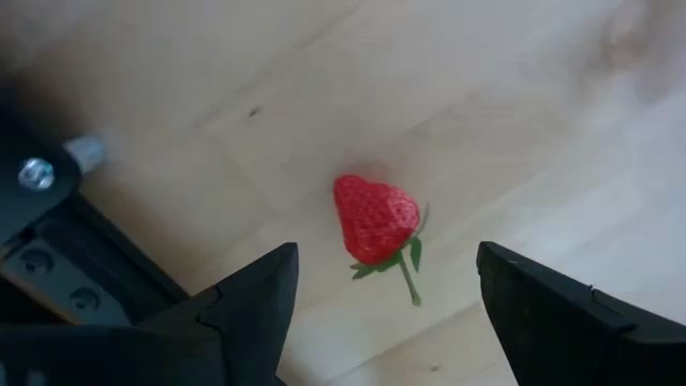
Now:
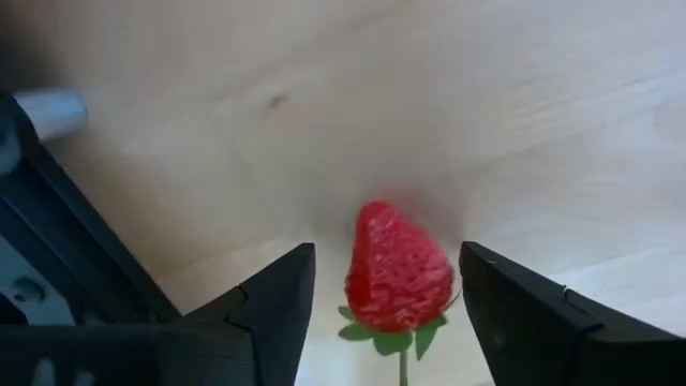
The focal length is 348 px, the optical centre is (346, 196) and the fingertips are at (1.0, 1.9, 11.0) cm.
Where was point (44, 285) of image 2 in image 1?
[99, 292]
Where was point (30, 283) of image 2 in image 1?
[88, 292]
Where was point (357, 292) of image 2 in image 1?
[352, 242]
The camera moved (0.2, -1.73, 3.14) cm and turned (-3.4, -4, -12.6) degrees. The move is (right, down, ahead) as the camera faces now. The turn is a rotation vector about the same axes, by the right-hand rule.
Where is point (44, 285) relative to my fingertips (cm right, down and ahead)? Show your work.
Same point in image 1: (99, 292)
Lens distortion: small
Without the rotation = (99, 292) rotated by (3.4, 4, 12.6) degrees = (124, 216)
Parallax in x = 124 − 44 = 80 px
Pixels from centre = 124 − 346 = -222 px
Depth = (focal length × move right − pixels from centre × move ahead) ÷ parallax = (348 × 0.2 − (-222) × 3.14) ÷ 80 = (69.6 − (-697.08)) ÷ 80 = 766.68 ÷ 80 = 9.6 cm
Right of the camera = (x − centre x) × depth ÷ focal length = (44 − 346) × 9.6 ÷ 348 = -8.3 cm
Down from the camera = (y − centre y) × depth ÷ focal length = (285 − 196) × 9.6 ÷ 348 = 2.5 cm
From the fingertips = (right, down, depth) − fingertips = (-8.3, 2.5, 9.6) − (1.0, 1.9, 11.0) = (-9.3, 0.6, -1.4) cm
Is that point where the fingertips would close? no
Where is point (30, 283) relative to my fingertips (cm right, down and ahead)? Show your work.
Same point in image 1: (88, 292)
Lens distortion: small
Without the rotation = (88, 292) rotated by (3.4, 4, 12.6) degrees = (114, 214)
Parallax in x = 114 − 30 = 84 px
Pixels from centre = 114 − 346 = -232 px
Depth = (focal length × move right − pixels from centre × move ahead) ÷ parallax = (348 × 0.2 − (-232) × 3.14) ÷ 84 = (69.6 − (-728.48)) ÷ 84 = 798.08 ÷ 84 = 9.5 cm
Right of the camera = (x − centre x) × depth ÷ focal length = (30 − 346) × 9.5 ÷ 348 = -8.6 cm
Down from the camera = (y − centre y) × depth ÷ focal length = (283 − 196) × 9.5 ÷ 348 = 2.4 cm
From the fingertips = (right, down, depth) − fingertips = (-8.6, 2.4, 9.5) − (1.0, 1.9, 11.0) = (-9.6, 0.5, -1.5) cm
Is that point where the fingertips would close? no
